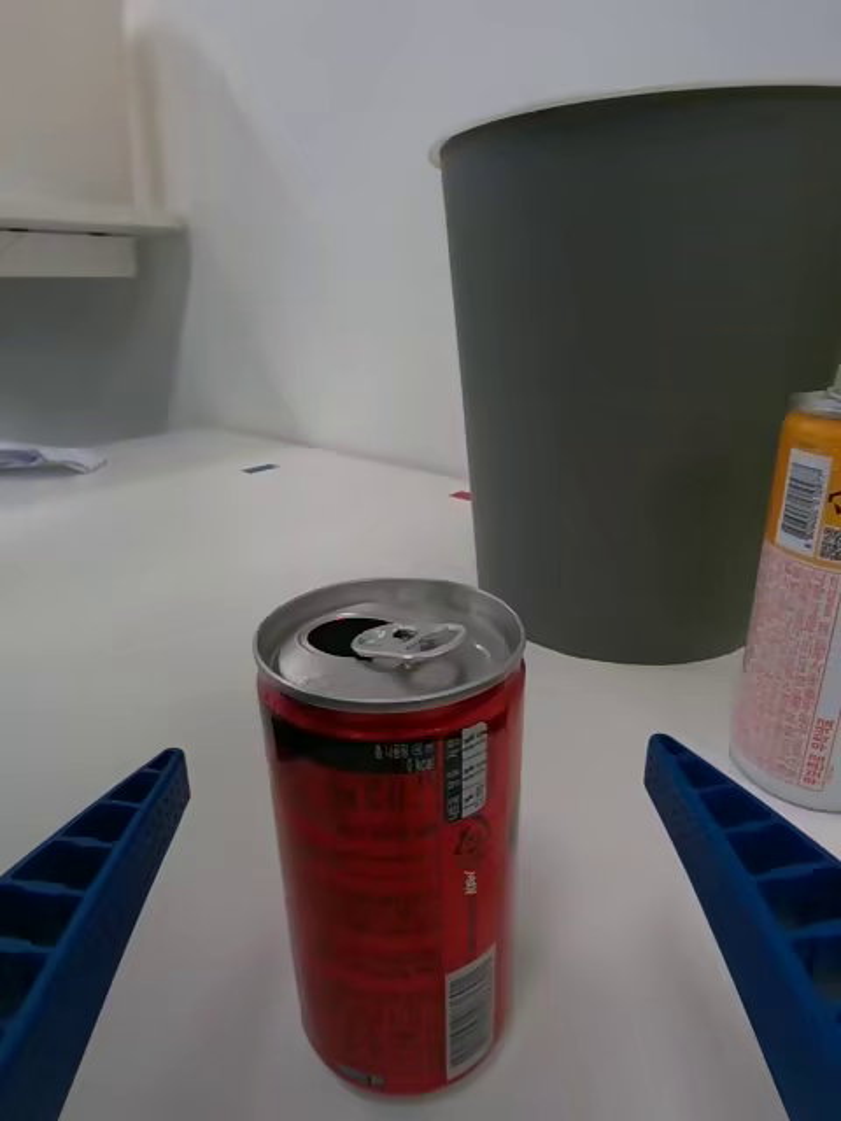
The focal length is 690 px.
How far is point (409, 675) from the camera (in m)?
0.121
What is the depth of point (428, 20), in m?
0.549
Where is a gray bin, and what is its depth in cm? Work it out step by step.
Pixel: (650, 370)
Opposite edges: (639, 95), (654, 665)
Span in pixels = √((654 - 639)² + (665 - 95)²) = 570 px
Actual span ≈ 22.6 cm
Distance from the camera = focal length × actual span / span in pixels = 690 × 22.6 / 570 = 27.4 cm
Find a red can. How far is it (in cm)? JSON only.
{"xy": [395, 824], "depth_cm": 11.8}
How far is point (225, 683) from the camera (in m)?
0.315
